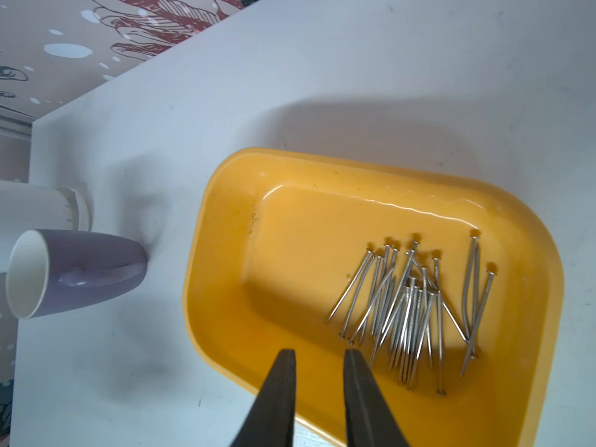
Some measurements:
Which way is the purple mug at (70, 269) from the gripper, left or right? Answer in a sentence.
I'd say left.

Find the distance between the purple mug at (70, 269) and the camera. In meters, please. Answer in a sentence.
Its depth is about 0.255 meters.

